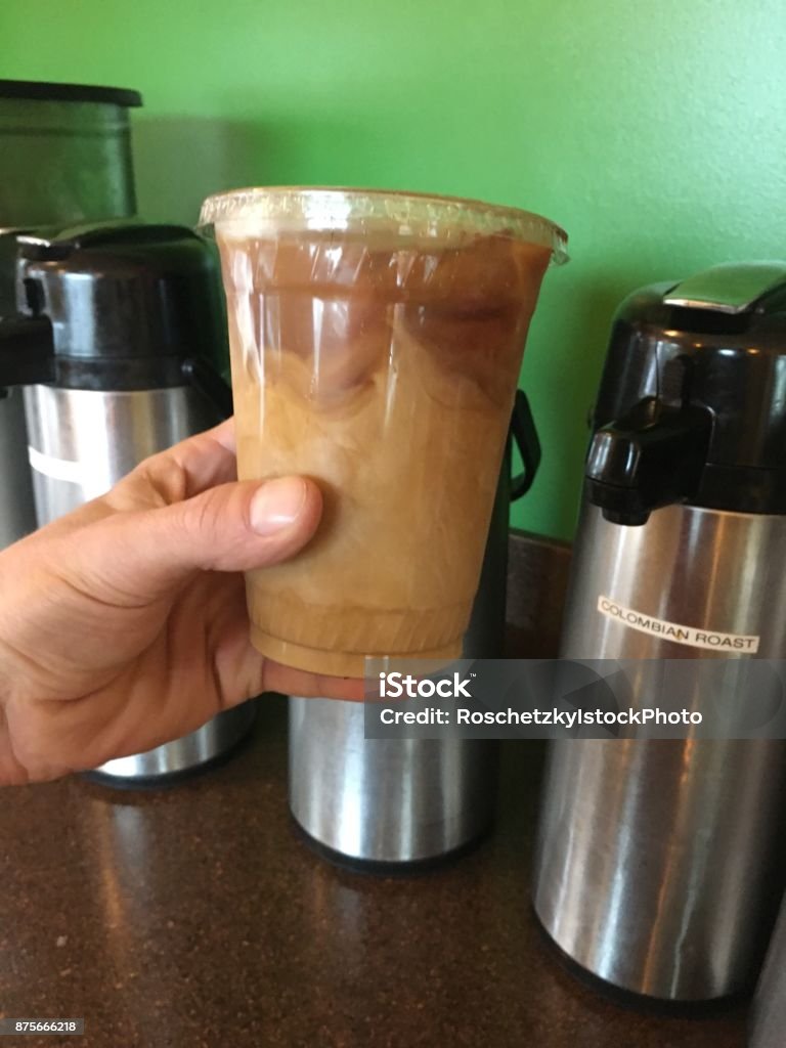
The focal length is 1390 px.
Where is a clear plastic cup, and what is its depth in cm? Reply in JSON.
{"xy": [377, 401], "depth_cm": 34.4}
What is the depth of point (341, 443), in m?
0.35
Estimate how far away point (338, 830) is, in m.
0.51
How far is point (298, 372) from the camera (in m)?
0.35
